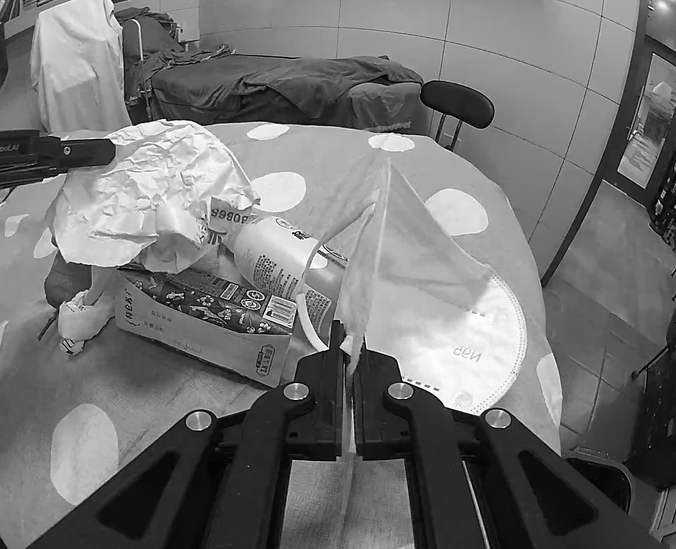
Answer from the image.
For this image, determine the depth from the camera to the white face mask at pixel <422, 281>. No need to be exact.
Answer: The white face mask at pixel <422, 281> is at a depth of 163 mm.
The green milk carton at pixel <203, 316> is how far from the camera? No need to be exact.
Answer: In this image, the depth of the green milk carton at pixel <203, 316> is roughly 170 mm.
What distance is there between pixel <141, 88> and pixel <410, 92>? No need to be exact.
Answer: distance from pixel <141, 88> to pixel <410, 92> is roughly 1648 mm
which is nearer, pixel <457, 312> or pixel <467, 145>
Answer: In the comparison between pixel <457, 312> and pixel <467, 145>, the closer to the camera is pixel <457, 312>.
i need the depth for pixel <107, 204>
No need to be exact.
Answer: The z-distance from the camera to pixel <107, 204> is 147 mm.
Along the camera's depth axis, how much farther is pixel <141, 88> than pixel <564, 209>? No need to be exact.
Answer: Pixel <141, 88> is farther from the camera than pixel <564, 209> by 431 mm.
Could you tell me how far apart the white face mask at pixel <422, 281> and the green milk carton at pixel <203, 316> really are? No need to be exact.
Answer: distance from the white face mask at pixel <422, 281> to the green milk carton at pixel <203, 316> is roughly 125 mm
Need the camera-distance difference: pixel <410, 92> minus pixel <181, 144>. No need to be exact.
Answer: With pixel <181, 144> set to zero depth, pixel <410, 92> sits at 759 mm.
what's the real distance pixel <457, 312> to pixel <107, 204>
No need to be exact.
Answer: Measured in 3D, the distance from pixel <457, 312> to pixel <107, 204> is 215 mm.
